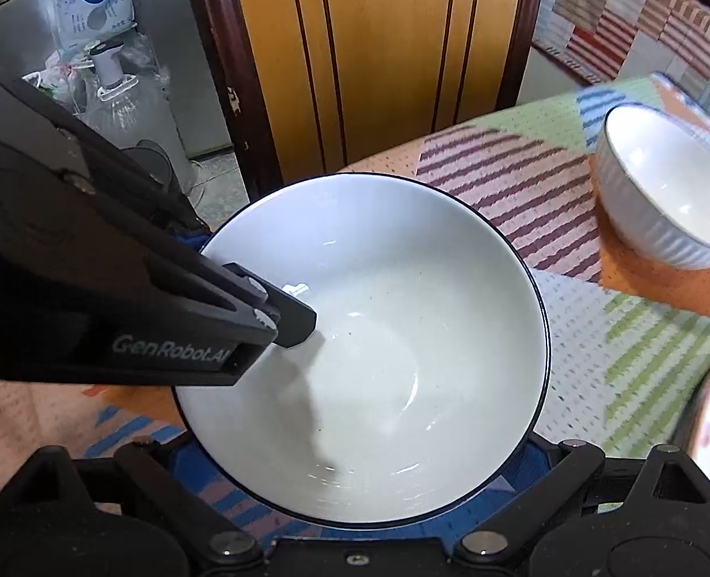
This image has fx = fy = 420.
### What's the range from the camera to the spot at pixel (x=550, y=461)? Reply in plain English.
From the viewpoint of this photo, the spot at pixel (x=550, y=461) is 8.6 cm away.

### Which of the spot at pixel (x=223, y=488) and the spot at pixel (x=196, y=130) is the camera farther from? Reply in plain English.
Of the spot at pixel (x=223, y=488) and the spot at pixel (x=196, y=130), the camera is farther from the spot at pixel (x=196, y=130).

### Where along the depth axis is the spot at pixel (x=296, y=321), counting from the camera? Reply in plain English.
Looking through the camera, the spot at pixel (x=296, y=321) is about 14.5 cm away.

### I'd like to know the distance between the spot at pixel (x=651, y=339) and the spot at pixel (x=223, y=488). Reply in plain English.
The real-world distance between the spot at pixel (x=651, y=339) and the spot at pixel (x=223, y=488) is approximately 24.2 cm.

### How far is the spot at pixel (x=357, y=337) from me, looking through this camera? Reply in plain English.
The distance from the camera to the spot at pixel (x=357, y=337) is 15.9 cm.

### Not the pixel distance, the real one: how far is the spot at pixel (x=196, y=130) from the spot at pixel (x=296, y=321)? Reply in plain English.
The straight-line distance between the spot at pixel (x=196, y=130) and the spot at pixel (x=296, y=321) is 123.5 cm.

### Report the depth value at the spot at pixel (x=454, y=351). Reply in plain English.
The spot at pixel (x=454, y=351) lies at roughly 14.4 cm from the camera.

### Along the viewing direction, how far away is the spot at pixel (x=651, y=339)? Reply in plain English.
The spot at pixel (x=651, y=339) sits 20.7 cm from the camera.

